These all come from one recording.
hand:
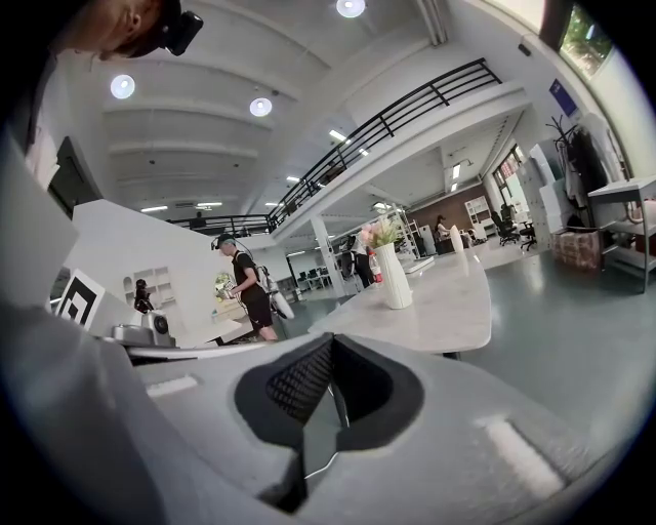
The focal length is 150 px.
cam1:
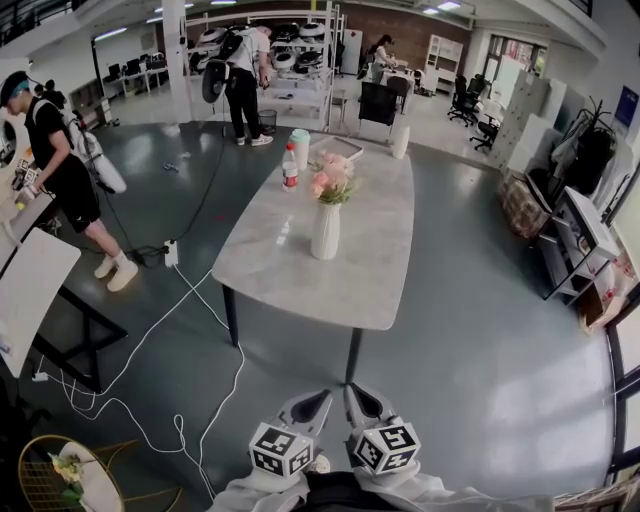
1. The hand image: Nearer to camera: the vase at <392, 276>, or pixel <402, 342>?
Pixel <402, 342>
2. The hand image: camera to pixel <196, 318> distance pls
224 cm
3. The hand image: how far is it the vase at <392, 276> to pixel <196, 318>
341 cm
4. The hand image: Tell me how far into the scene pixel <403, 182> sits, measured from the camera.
398 cm
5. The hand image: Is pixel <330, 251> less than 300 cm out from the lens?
No
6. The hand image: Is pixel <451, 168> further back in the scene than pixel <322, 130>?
No
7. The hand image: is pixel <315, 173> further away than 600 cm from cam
No
